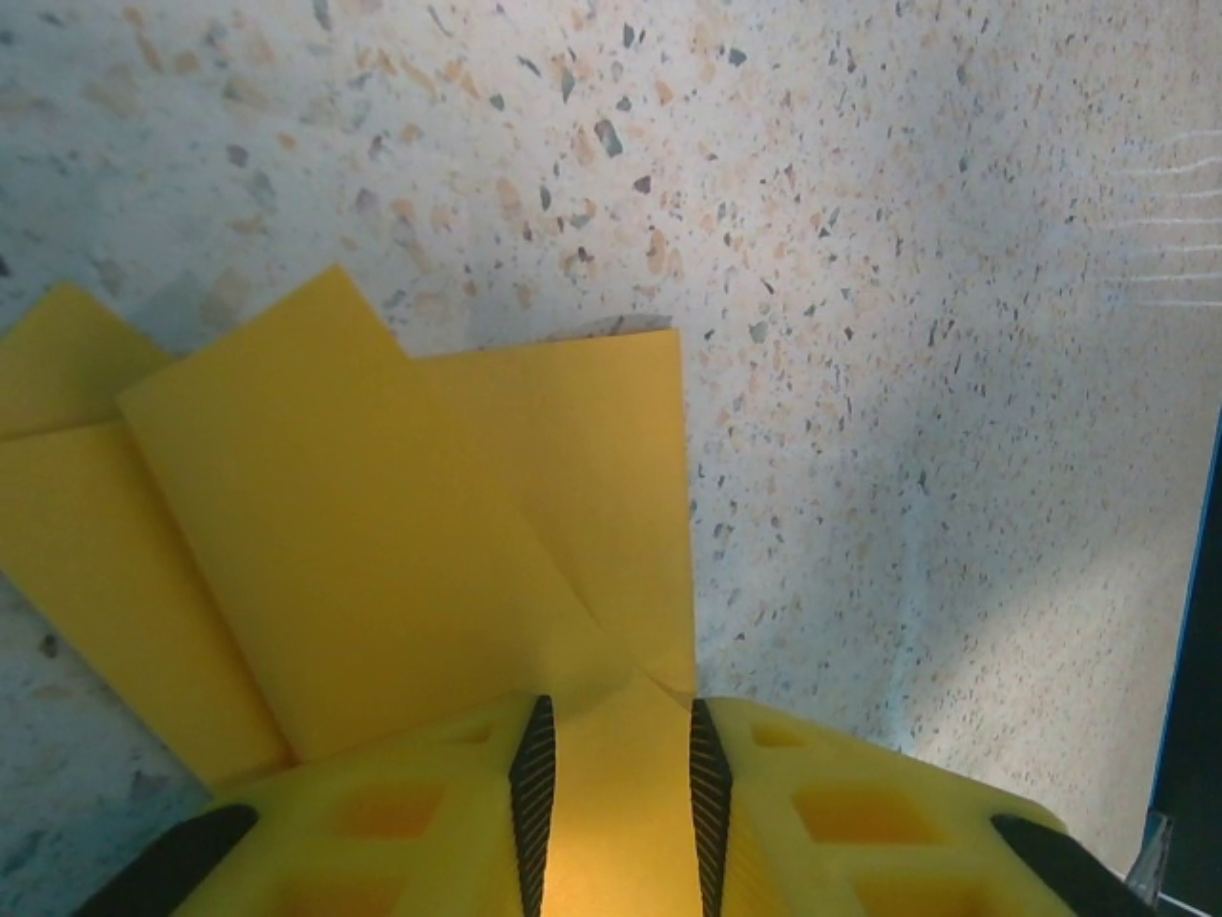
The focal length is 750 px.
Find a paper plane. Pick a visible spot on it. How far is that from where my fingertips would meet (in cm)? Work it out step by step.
Where the fingertips would meet: at (621, 730), depth ≈ 9.3 cm
Paper plane: at (382, 556), depth ≈ 7.6 cm
Ahead = object depth − fingertip depth = 7.6 − 9.3 = -1.7 cm
Right of the fingertips ≈ -2.5 cm
Down from the fingertips ≈ -2.4 cm
Straight-line distance = √(ahead² + right² + down²) = √((-1.7)² + (-2.5)² + (-2.4)²) = 3.9 cm
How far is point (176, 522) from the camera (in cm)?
6.3
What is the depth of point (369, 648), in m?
0.076
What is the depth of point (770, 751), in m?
0.073
